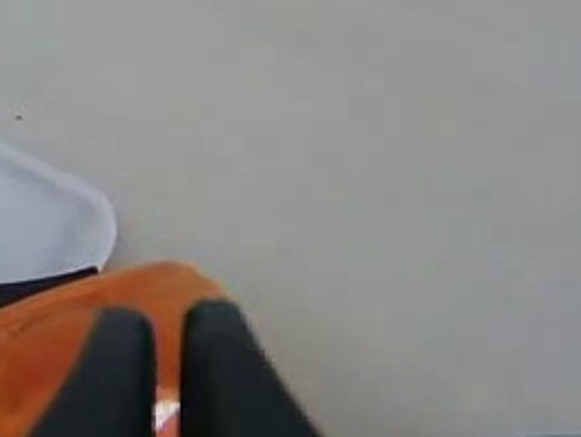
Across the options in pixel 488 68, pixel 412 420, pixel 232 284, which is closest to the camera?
pixel 412 420

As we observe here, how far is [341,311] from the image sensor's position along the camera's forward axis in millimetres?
482

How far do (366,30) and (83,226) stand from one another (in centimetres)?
18.1

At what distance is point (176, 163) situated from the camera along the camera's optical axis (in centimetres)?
53.4

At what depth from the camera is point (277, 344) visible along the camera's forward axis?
0.48 metres

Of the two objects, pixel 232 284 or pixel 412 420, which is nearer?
pixel 412 420

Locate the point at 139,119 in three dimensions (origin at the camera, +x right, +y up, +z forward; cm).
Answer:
(-7.7, 5.0, 55.3)

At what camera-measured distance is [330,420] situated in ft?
1.49

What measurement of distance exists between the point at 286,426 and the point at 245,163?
44.0cm

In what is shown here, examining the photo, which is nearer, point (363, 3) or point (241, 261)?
point (241, 261)

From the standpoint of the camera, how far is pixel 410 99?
1.788ft

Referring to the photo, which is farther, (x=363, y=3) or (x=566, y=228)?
(x=363, y=3)

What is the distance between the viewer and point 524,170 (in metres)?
0.52

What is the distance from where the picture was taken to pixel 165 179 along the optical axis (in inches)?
20.84

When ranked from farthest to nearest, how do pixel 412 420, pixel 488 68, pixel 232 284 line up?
pixel 488 68 → pixel 232 284 → pixel 412 420

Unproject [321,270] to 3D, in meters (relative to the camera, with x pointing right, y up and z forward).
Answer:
(0.013, -0.023, 0.494)

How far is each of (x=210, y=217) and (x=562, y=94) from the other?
177 millimetres

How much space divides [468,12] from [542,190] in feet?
0.38

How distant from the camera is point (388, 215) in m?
0.51

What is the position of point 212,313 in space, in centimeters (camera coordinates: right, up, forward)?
(-0.8, -1.0, 11.9)

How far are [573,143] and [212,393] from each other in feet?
1.47

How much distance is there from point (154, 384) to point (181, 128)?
45.3 cm

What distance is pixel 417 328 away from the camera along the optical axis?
1.559ft
